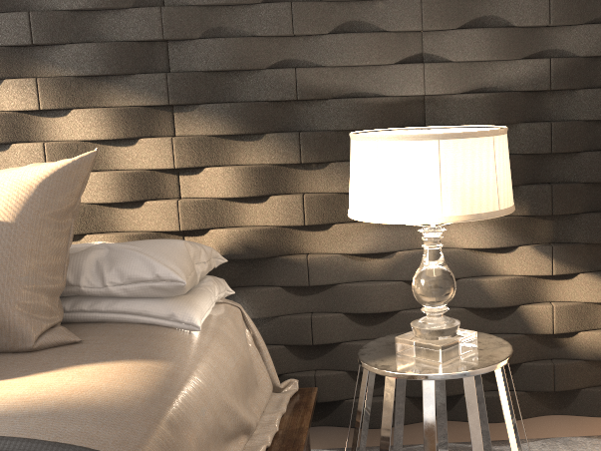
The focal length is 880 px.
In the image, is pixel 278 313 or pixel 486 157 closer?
pixel 486 157

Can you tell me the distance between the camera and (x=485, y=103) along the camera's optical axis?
2.72 meters

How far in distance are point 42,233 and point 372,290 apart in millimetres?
1047

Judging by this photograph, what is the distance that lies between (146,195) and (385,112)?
2.66ft

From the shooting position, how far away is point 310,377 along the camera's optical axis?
2915mm

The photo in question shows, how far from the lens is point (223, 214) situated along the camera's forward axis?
2888 millimetres

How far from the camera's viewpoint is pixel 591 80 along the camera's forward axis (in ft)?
8.90

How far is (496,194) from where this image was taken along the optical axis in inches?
88.4

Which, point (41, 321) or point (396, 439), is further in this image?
point (396, 439)

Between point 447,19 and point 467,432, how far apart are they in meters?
1.39

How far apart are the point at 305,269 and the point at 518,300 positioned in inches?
27.9

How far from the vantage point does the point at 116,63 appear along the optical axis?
2822mm

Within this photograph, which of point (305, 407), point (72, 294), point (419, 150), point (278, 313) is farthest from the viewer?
point (278, 313)

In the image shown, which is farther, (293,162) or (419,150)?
(293,162)

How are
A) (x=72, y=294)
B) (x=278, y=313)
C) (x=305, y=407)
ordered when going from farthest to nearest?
(x=278, y=313)
(x=305, y=407)
(x=72, y=294)

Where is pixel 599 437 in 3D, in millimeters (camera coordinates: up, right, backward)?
(-736, 1034, -2928)

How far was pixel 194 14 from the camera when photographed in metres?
2.79

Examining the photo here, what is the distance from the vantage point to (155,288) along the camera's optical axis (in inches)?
96.5

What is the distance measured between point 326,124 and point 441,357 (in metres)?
0.87

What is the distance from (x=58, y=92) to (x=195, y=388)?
3.94 feet

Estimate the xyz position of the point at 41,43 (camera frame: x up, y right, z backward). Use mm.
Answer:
(557, -786, -2835)

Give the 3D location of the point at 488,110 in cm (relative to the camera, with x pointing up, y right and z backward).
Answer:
(36, 59, -272)

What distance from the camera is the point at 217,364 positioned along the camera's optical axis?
2.32 meters
